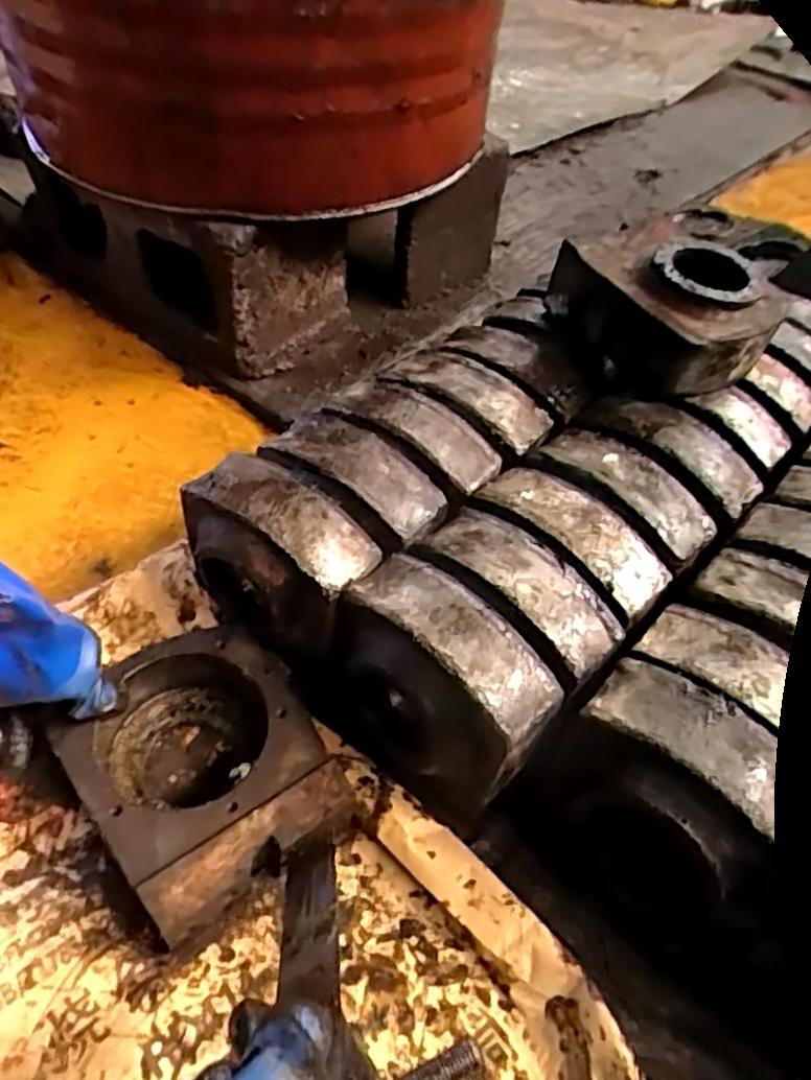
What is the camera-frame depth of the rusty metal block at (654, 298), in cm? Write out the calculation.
Opposite edges: (544, 301), (791, 301)
Actual size across the line of sight ≈ 23.4 cm
Size in pixels = 791 − 544 = 247 px
Focal length ≈ 710 px
Depth = focal length × actual size ÷ size in pixels = 710 × 23.4 ÷ 247 = 67.3 cm
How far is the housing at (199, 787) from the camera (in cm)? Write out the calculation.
Opposite edges: (117, 662), (248, 888)
Actual size across the line of sight ≈ 19.2 cm
Size in pixels = √((248 − 117)² + (888 − 662)²) = 261 px
Depth = focal length × actual size ÷ size in pixels = 710 × 19.2 ÷ 261 = 52.2 cm
